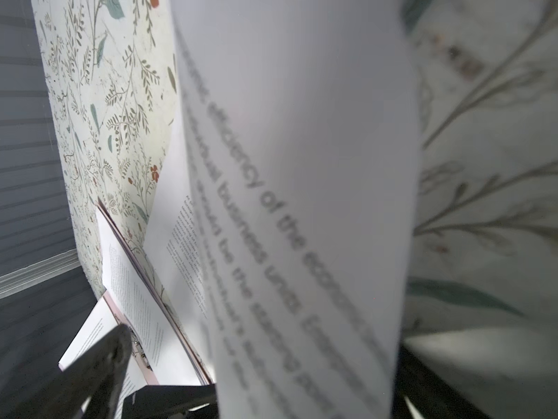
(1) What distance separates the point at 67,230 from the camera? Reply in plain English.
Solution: The point at 67,230 sits about 676mm away.
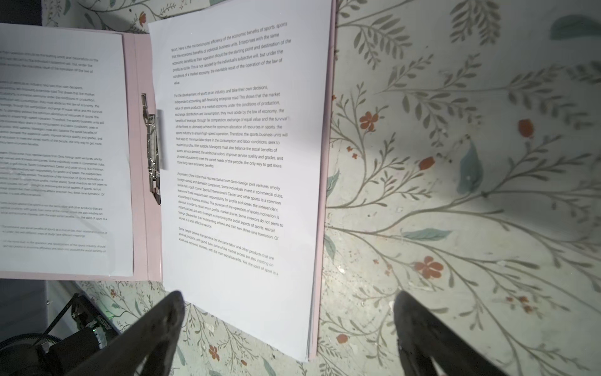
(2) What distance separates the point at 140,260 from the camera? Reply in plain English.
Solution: The point at 140,260 sits about 301mm away.
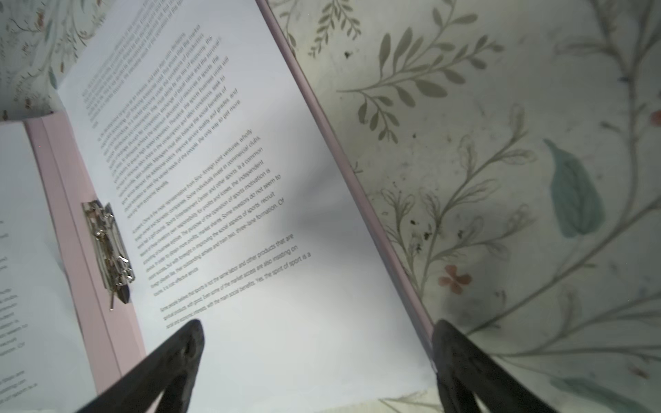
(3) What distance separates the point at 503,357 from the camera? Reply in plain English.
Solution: The point at 503,357 sits about 96mm away.
